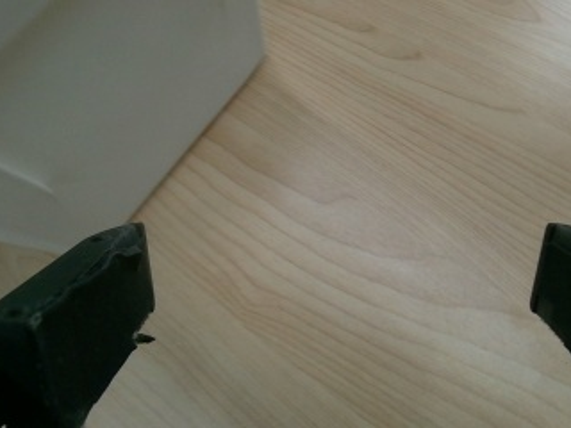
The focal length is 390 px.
**How far away does point x=306, y=250 sit from the point where this was shot?**
196 mm

**Is point x=13, y=132 farther from the camera than point x=443, y=164, or is it the other way around?**
Point x=443, y=164

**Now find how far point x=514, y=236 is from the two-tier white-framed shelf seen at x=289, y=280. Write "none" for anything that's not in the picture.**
none

